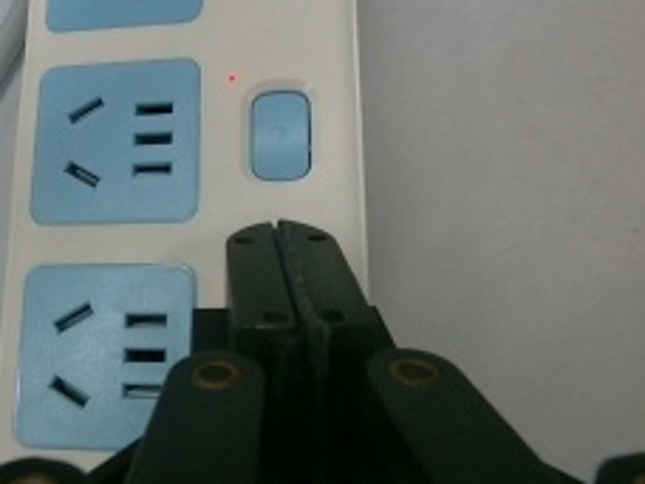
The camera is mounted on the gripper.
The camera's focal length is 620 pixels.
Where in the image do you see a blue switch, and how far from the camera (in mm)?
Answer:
(x=278, y=131), 121 mm
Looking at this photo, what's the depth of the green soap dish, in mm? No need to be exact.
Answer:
I can't tell, because I don't see any green soap dish.
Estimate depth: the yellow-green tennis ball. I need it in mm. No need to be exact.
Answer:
I don't see any yellow-green tennis ball in this image.
